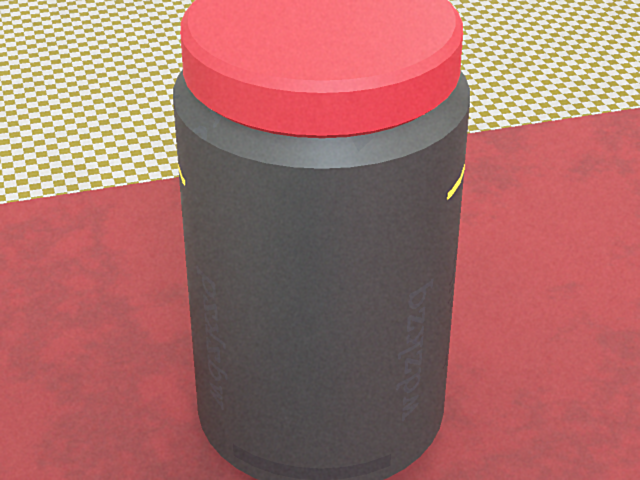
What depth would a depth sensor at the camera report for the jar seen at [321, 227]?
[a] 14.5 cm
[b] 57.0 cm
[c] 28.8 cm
c
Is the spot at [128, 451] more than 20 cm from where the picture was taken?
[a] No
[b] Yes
b
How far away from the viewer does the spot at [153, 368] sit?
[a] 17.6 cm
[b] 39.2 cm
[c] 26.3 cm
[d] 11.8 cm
b
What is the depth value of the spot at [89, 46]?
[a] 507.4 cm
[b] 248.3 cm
b
